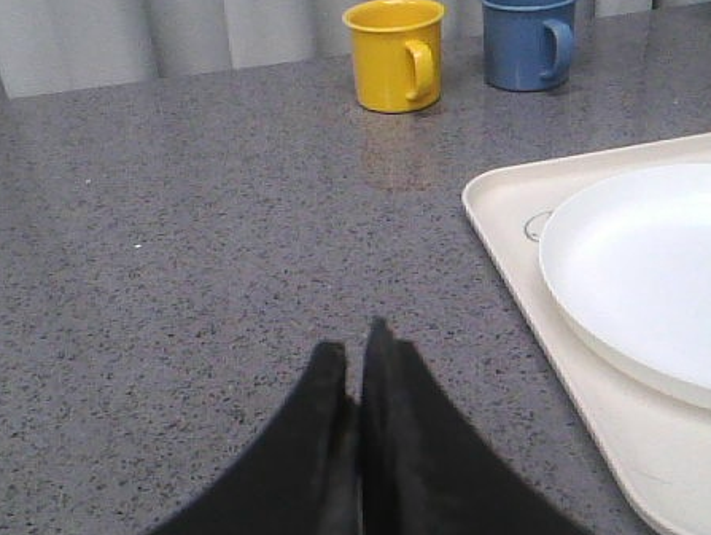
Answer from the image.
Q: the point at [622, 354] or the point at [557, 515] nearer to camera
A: the point at [557, 515]
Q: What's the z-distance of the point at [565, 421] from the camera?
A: 0.320 m
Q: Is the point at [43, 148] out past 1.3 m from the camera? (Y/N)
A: N
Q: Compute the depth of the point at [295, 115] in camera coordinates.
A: 0.606 m
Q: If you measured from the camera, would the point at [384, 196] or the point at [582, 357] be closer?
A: the point at [582, 357]
